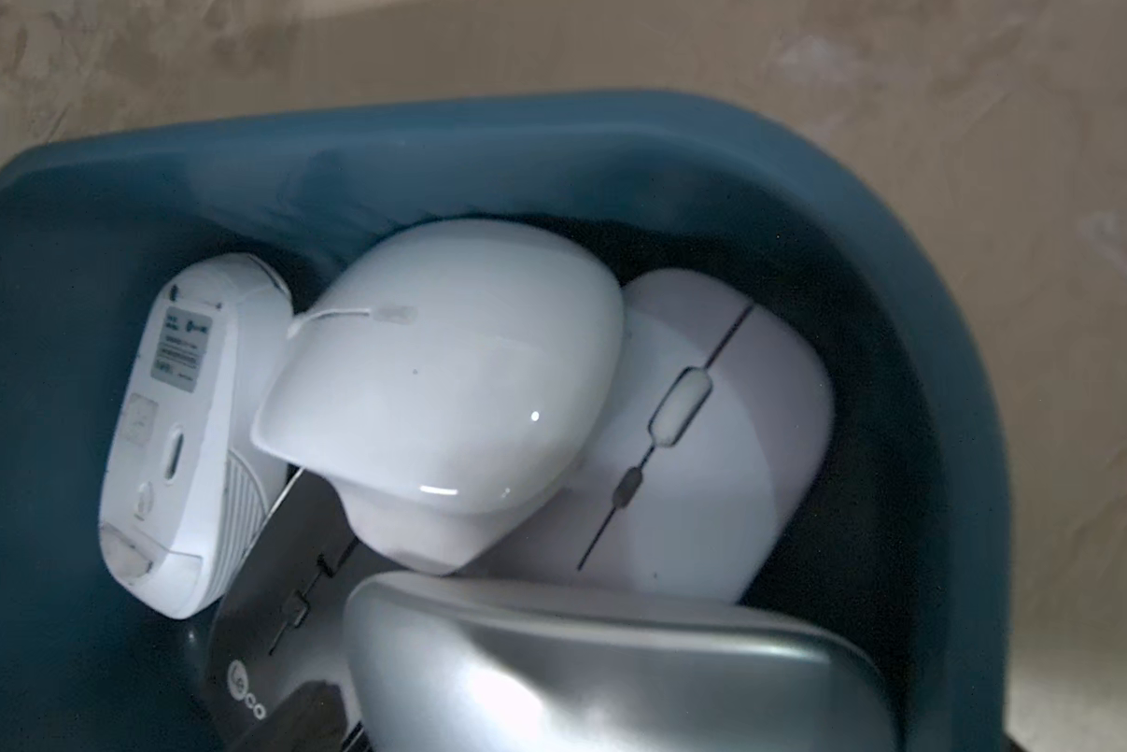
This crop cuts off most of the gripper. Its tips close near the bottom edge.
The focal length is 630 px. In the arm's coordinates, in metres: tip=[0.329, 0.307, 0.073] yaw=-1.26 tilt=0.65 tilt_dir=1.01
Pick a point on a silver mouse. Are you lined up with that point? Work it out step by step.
Silver mouse: at (630, 735)
Spot straight below the gripper: (627, 726)
Offset right in the image ≈ 0.000 m
Offset up in the image ≈ -0.001 m
Image right, in the arm's axes = (cos(yaw), sin(yaw)) = (cos(-1.26), sin(-1.26)) = (0.306, -0.952)
Image up, in the arm's axes = (-sin(yaw), cos(yaw)) = (0.952, 0.306)
Move = offset right × image right + offset up × image up = 0.000 × (0.306, -0.952) + (-0.001) × (0.952, 0.306) = (-0.001, 0.000) m
New position = tip + move = (0.329, 0.307) + (-0.001, 0.000) = (0.328, 0.307) m
Length of the move = √((-0.001)² + 0.000²) = 0.001 m
Lined up (within 0.02 m)? 0.001 < 0.02, so yes
